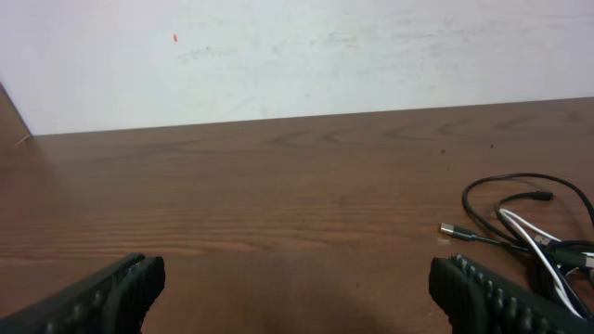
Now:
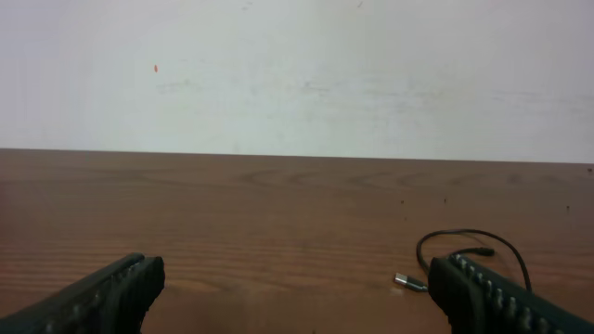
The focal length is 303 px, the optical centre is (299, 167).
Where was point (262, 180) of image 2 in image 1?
[293, 142]
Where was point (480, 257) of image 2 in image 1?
[535, 202]
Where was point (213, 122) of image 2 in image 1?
[238, 87]
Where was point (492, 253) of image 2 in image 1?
[550, 197]
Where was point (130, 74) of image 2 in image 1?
[151, 47]
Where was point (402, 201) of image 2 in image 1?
[443, 151]
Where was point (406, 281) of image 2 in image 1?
[452, 231]
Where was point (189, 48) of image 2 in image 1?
[205, 12]
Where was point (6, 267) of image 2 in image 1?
[67, 239]
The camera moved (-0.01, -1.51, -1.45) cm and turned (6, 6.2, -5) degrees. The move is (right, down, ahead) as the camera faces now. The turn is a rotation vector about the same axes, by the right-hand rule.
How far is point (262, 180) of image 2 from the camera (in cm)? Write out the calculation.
Same point in image 1: (293, 142)
Lens distortion: small
With the camera's turn undone = (293, 142) rotated by (-6, -6.2, 5) degrees = (261, 172)
Disparity in y = 172 - 180 = -8 px, too small to triangulate
Depth by eye ≈ 53.5 cm
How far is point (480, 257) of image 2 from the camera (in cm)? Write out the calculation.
Same point in image 1: (535, 202)
Lens distortion: small
With the camera's turn undone = (535, 202) rotated by (-6, -6.2, 5) degrees = (485, 249)
Disparity in y = 249 - 257 = -8 px, too small to triangulate
Depth by eye ≈ 38.6 cm
